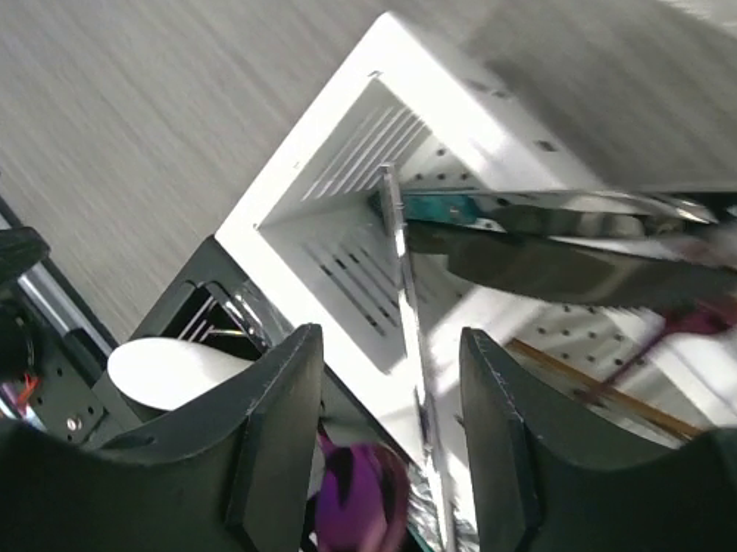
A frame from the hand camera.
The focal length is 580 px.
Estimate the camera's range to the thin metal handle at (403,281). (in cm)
19.4
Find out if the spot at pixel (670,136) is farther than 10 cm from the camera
yes
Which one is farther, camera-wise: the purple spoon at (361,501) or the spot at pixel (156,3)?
spot at pixel (156,3)
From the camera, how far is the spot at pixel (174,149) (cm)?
38.7
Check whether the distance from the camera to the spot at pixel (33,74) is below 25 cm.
no
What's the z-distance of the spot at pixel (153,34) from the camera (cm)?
37.5
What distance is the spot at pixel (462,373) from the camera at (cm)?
13.8
